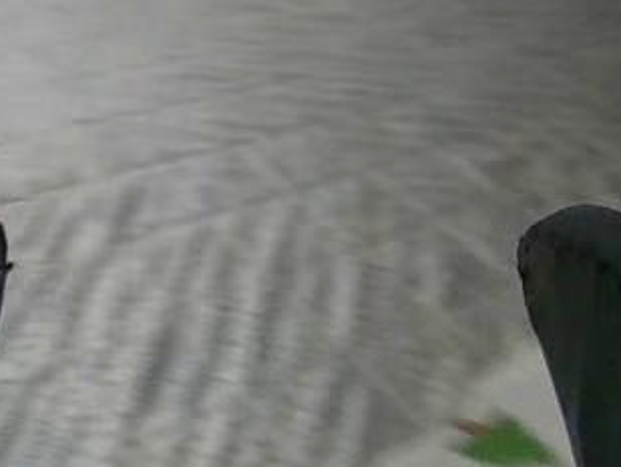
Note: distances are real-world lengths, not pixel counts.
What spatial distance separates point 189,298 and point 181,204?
0.411 ft

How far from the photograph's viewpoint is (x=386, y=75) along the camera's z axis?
100.1cm

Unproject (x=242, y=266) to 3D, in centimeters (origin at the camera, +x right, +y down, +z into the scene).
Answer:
(-5.9, 2.8, 69.3)

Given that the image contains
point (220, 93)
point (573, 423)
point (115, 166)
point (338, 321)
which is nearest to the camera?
point (573, 423)

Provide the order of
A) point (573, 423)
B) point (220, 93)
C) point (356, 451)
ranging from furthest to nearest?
point (220, 93), point (356, 451), point (573, 423)

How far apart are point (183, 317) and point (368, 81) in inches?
17.91

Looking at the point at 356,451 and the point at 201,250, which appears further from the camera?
the point at 201,250

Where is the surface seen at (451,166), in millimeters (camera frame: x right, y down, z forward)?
(141, -70, 865)

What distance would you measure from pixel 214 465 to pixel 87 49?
593 mm

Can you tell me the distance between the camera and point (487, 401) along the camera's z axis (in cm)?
45.3

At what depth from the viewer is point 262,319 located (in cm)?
64.8

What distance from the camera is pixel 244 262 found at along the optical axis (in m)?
0.698

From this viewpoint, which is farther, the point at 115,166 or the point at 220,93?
the point at 220,93

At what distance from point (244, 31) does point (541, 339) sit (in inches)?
38.82

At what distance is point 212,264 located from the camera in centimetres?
68.9

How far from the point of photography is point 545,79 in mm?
1046

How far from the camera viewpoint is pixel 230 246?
0.710 m

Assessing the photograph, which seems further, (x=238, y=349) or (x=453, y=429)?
(x=238, y=349)

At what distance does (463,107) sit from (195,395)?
528 mm

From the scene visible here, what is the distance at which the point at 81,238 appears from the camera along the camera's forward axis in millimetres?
688

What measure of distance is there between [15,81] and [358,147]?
15.14 inches

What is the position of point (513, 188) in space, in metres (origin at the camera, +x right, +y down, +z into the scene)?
(0.199, -0.046, 0.852)

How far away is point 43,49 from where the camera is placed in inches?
36.95
